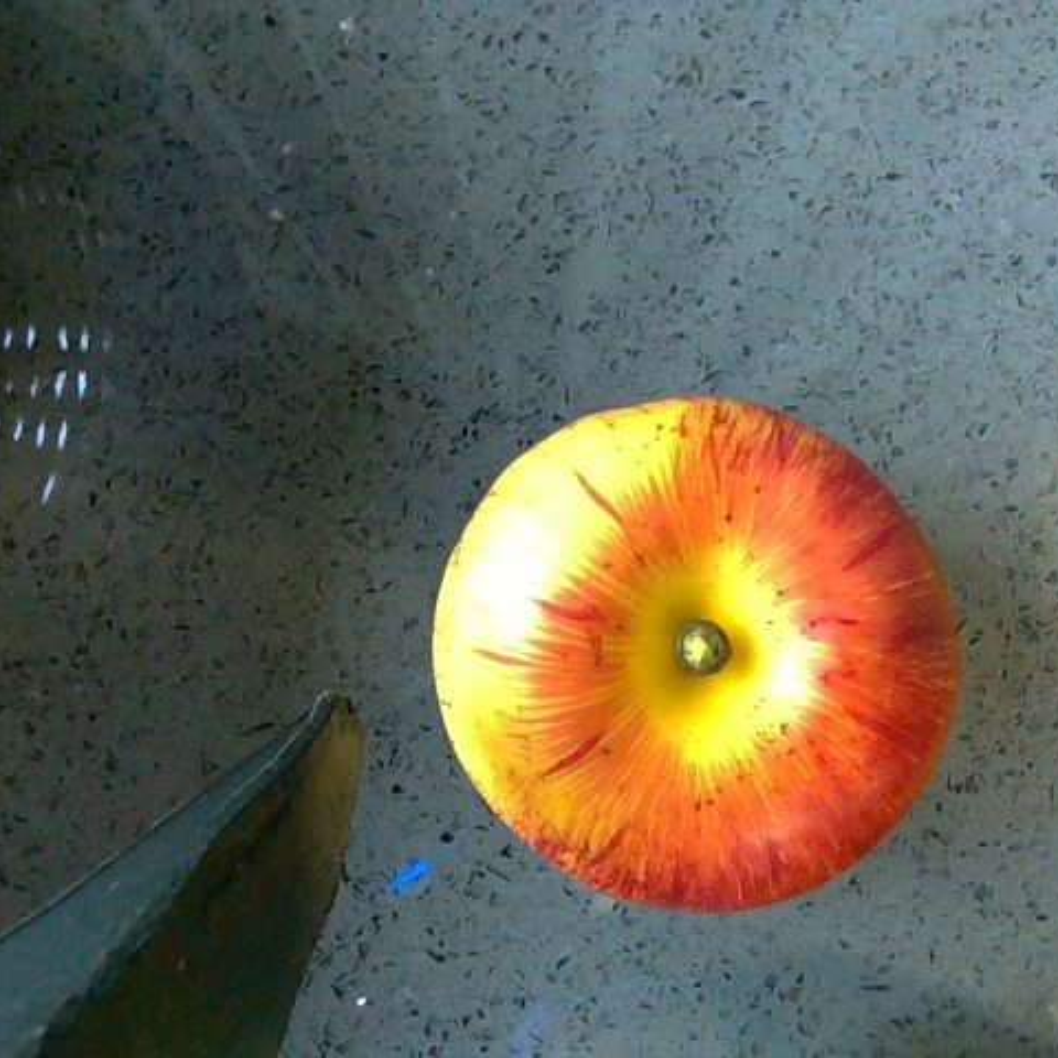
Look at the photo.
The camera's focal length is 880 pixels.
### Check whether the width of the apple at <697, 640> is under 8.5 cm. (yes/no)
Yes.

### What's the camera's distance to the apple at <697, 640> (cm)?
10.9

